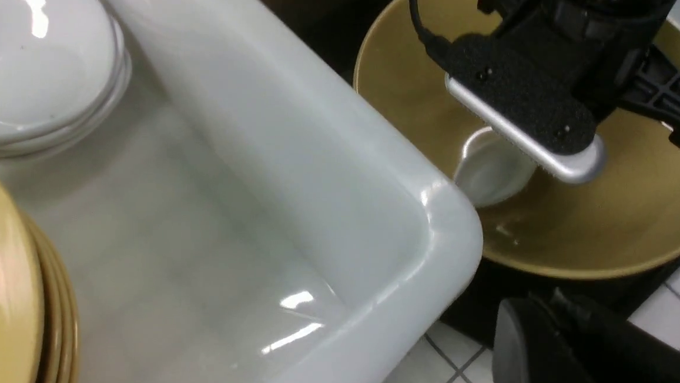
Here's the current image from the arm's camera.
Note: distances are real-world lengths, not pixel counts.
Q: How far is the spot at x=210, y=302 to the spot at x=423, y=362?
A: Approximately 139 mm.
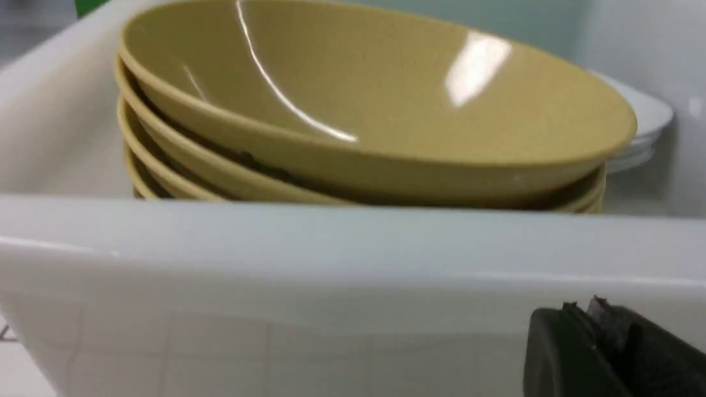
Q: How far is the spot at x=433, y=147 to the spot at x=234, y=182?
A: Approximately 177 mm.
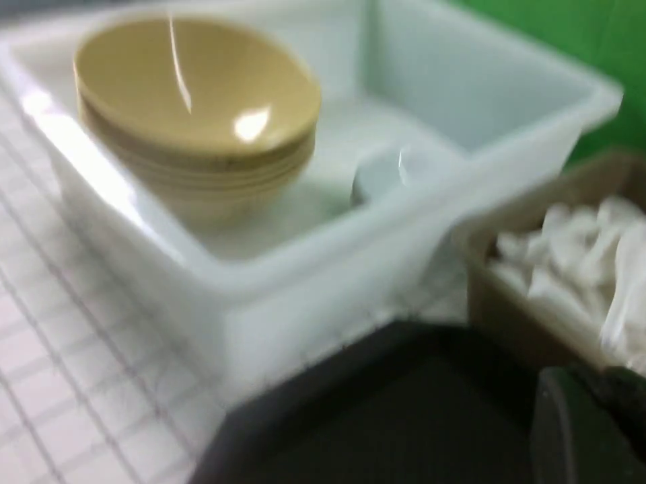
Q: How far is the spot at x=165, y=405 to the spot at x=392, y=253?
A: Approximately 223 mm.
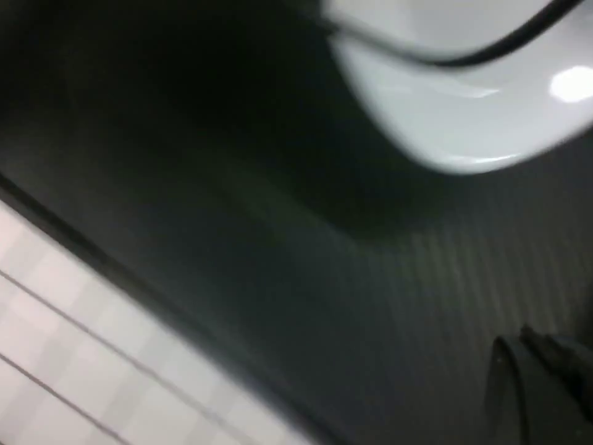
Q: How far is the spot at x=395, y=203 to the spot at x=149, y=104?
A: Approximately 172 mm.
